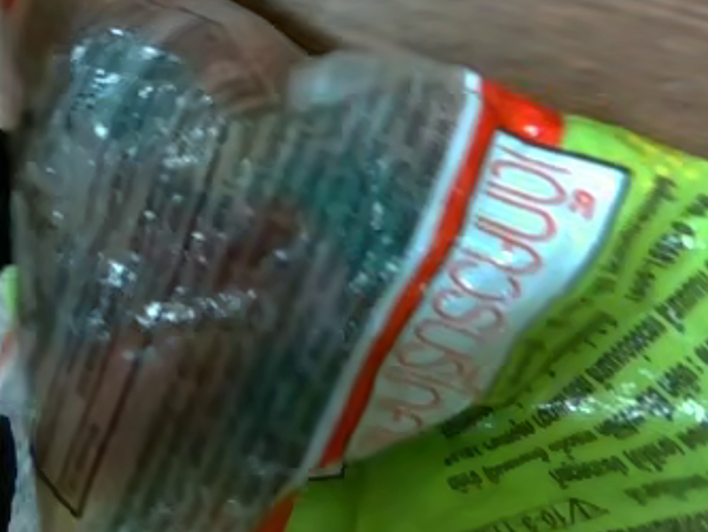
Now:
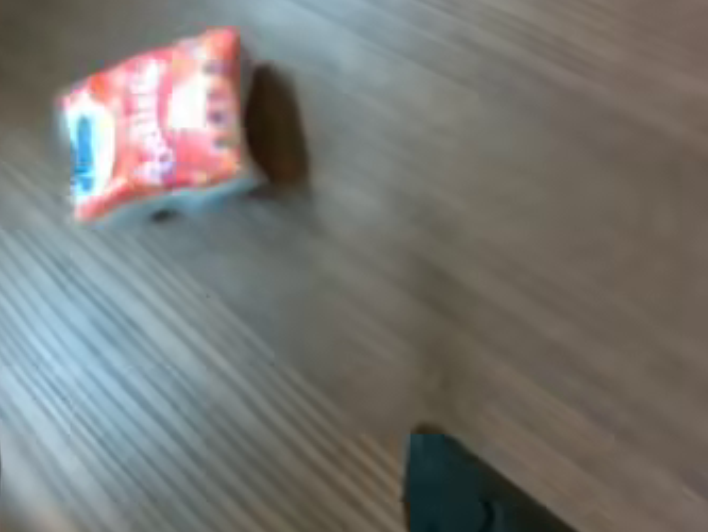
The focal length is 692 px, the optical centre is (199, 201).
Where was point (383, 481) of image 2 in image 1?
hidden
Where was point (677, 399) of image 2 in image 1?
hidden
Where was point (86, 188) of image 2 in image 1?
out of view
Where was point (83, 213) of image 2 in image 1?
out of view
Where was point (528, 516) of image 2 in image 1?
on the gripper
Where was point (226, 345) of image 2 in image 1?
out of view
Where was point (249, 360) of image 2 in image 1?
out of view
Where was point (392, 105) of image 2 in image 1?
out of view
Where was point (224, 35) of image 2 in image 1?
out of view
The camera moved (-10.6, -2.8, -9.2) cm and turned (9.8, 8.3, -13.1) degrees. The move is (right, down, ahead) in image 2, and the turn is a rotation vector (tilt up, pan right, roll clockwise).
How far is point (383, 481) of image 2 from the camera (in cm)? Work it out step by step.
In image 1: hidden, so can't triangulate
Depth by eye: about 21.9 cm
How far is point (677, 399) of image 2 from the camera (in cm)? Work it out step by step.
In image 1: hidden, so can't triangulate
Depth by eye: about 18.3 cm
